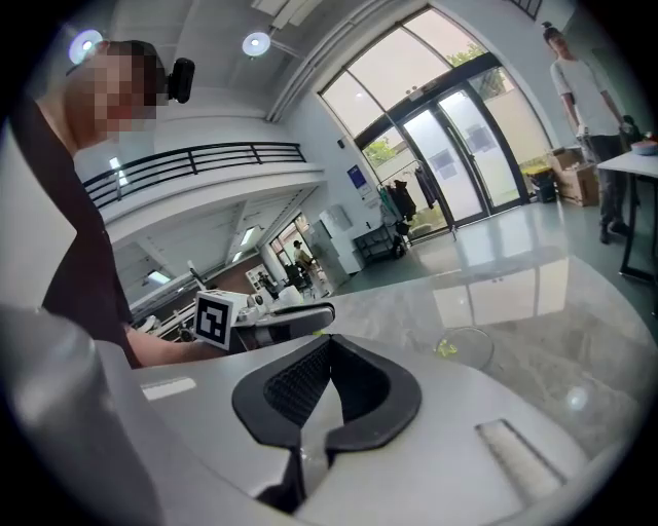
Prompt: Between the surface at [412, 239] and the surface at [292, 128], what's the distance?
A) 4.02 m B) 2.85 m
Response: A

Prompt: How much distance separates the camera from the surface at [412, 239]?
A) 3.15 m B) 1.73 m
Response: A

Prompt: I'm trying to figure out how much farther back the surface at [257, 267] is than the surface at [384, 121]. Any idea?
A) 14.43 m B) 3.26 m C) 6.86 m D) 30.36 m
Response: B

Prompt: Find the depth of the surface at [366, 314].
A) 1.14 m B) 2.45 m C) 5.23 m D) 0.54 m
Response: D

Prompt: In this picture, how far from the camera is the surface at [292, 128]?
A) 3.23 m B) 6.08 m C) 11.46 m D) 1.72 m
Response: A

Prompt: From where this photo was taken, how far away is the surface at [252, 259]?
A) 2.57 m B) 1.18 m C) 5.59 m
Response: C

